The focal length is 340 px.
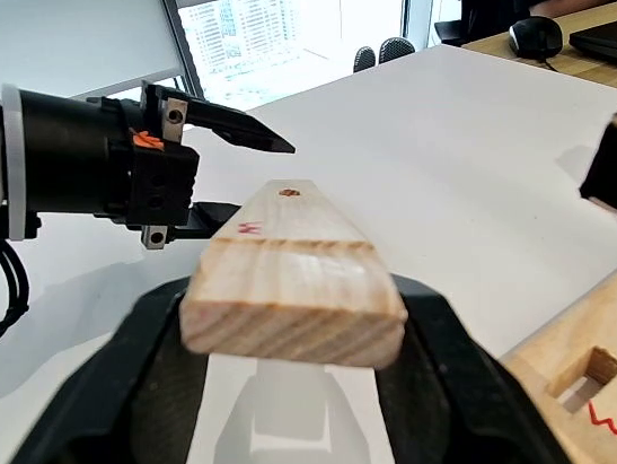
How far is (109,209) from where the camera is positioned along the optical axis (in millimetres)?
151

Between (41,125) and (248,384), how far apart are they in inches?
6.11

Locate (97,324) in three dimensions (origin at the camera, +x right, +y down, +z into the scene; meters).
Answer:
(-0.151, 0.066, 0.234)

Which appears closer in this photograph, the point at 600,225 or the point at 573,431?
the point at 573,431

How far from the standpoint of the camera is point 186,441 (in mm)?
69

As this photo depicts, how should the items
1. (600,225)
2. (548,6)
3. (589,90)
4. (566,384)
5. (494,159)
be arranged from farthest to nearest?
(548,6)
(589,90)
(494,159)
(600,225)
(566,384)

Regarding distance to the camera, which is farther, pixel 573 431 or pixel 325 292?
pixel 573 431

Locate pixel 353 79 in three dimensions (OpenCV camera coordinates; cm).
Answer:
(6.5, -22.0, 52.3)

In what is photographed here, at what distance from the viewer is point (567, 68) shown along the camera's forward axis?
1.587 feet

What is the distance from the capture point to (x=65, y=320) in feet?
0.79

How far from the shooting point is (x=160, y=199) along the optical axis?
0.514ft

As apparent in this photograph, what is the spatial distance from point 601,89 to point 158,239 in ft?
1.59

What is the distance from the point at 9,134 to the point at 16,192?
0.02 m

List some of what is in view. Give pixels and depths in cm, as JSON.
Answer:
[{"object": "leg", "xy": [291, 261], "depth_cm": 7.2}]

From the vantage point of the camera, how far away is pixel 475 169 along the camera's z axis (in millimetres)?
318

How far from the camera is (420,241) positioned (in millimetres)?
259

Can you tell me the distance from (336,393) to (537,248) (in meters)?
0.17

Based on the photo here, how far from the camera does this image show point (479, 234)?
0.843 ft
